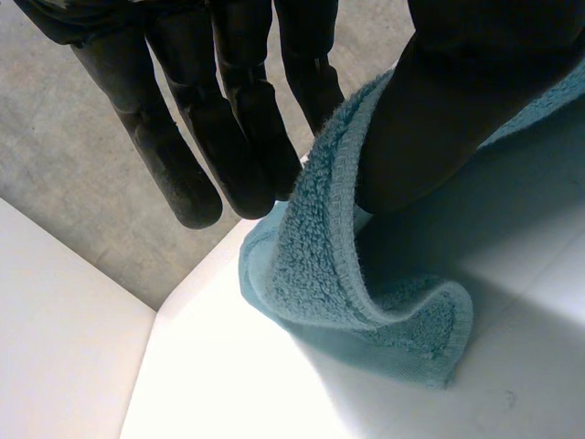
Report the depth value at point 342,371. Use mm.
~207 millimeters
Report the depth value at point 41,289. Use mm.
~479 millimeters
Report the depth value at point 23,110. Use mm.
~558 millimeters
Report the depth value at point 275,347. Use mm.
~276 millimeters
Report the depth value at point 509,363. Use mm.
~143 millimeters
